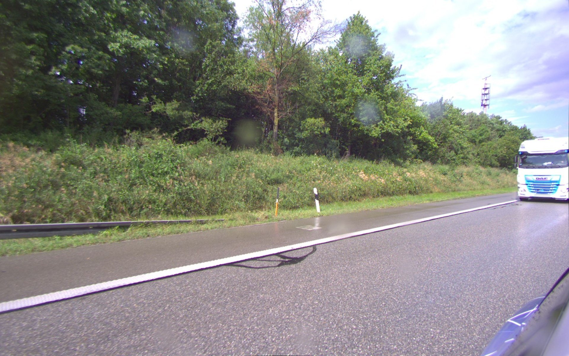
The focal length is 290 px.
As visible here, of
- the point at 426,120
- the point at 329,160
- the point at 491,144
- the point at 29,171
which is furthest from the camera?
the point at 491,144

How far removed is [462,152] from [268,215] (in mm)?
43648

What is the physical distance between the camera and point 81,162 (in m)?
10.3

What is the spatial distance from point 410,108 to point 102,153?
110 feet

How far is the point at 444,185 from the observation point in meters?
27.1

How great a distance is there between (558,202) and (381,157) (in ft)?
49.0

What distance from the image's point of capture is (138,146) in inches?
478

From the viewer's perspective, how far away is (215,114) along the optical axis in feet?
72.8

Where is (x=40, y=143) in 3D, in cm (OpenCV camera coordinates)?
(-951, -119, 1163)

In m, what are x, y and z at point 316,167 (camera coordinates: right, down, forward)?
(2.29, -0.42, 18.89)

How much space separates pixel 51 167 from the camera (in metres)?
9.69

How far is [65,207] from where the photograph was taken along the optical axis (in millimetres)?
8706

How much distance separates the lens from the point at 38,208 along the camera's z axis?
846 centimetres

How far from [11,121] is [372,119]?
25736 millimetres

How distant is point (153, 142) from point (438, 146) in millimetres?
34410

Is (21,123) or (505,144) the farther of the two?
(505,144)

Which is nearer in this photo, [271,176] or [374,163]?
[271,176]

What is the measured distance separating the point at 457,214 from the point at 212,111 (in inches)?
607

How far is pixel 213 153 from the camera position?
47.4 ft

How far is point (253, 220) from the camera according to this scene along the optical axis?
9.41 metres

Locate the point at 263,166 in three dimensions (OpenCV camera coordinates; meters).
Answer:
(-0.91, -0.43, 15.77)

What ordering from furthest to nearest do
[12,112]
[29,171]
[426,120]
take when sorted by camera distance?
[426,120], [12,112], [29,171]
